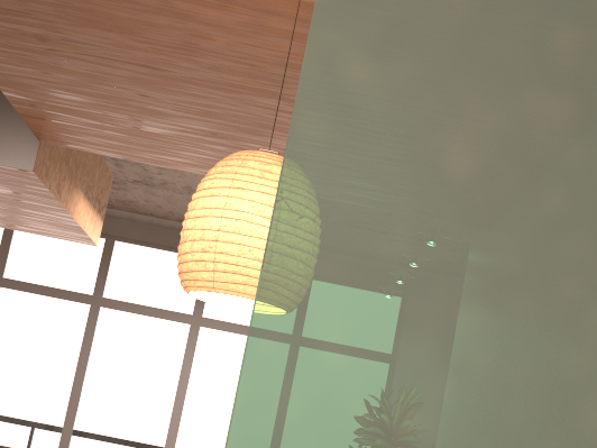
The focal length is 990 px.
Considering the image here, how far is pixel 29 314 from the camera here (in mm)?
9873

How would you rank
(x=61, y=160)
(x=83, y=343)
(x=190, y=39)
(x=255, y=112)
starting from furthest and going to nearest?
(x=83, y=343) → (x=61, y=160) → (x=255, y=112) → (x=190, y=39)

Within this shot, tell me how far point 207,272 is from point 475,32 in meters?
2.58

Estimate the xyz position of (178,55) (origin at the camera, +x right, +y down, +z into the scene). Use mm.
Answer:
(-469, -656, 3970)

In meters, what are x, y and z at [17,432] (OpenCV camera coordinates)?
(-2.77, 2.05, 9.61)

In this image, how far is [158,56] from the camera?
13.2ft

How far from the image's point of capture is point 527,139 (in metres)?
0.20

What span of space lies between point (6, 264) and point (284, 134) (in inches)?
240

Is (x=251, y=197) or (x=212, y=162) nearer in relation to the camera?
(x=251, y=197)

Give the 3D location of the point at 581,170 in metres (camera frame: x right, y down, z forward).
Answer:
(0.06, -0.01, 0.20)

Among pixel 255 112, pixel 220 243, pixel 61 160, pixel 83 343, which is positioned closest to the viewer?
pixel 220 243

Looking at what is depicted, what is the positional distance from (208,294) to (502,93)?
114 inches

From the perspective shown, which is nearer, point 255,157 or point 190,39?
point 255,157

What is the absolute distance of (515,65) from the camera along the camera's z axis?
199 mm

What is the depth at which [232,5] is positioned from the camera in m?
3.42

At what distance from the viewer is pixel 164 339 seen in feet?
32.3

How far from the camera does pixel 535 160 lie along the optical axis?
20 centimetres

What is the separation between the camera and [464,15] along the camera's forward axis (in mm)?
201

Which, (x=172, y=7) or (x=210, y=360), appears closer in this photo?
(x=172, y=7)

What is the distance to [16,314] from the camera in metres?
9.87

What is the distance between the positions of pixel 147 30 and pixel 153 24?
8 cm

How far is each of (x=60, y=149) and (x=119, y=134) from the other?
1080 mm

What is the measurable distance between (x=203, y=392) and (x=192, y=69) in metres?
6.14
